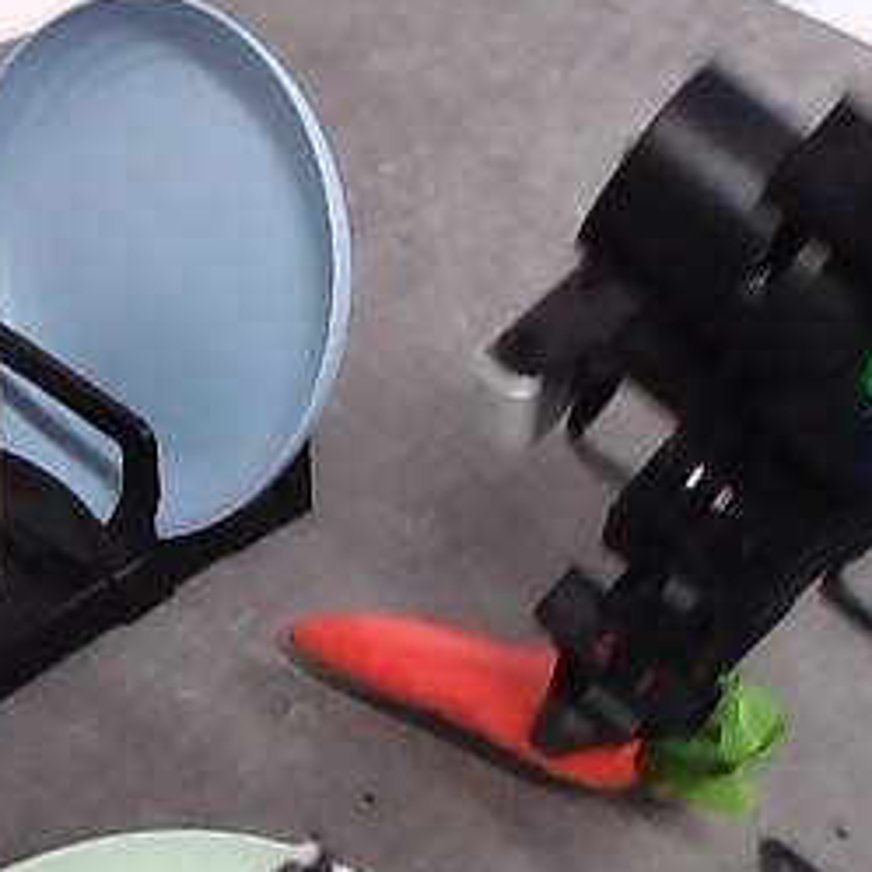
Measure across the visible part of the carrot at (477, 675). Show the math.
Physical size ≈ 3.5 cm
Edges: (455, 728), (494, 638)
Apparent size = √((494 − 455)² + (728 − 638)²) = 98 px
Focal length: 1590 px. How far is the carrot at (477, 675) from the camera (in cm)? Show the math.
Distance = focal length × physical size / apparent size = 1590 × 3.5 / 98 = 56.8 cm
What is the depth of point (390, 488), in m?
0.659
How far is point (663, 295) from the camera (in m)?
0.396
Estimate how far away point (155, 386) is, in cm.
60.3
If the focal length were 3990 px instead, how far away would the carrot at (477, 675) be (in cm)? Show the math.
Distance = focal length × physical size / apparent size = 3990 × 3.5 / 98 = 142.5 cm
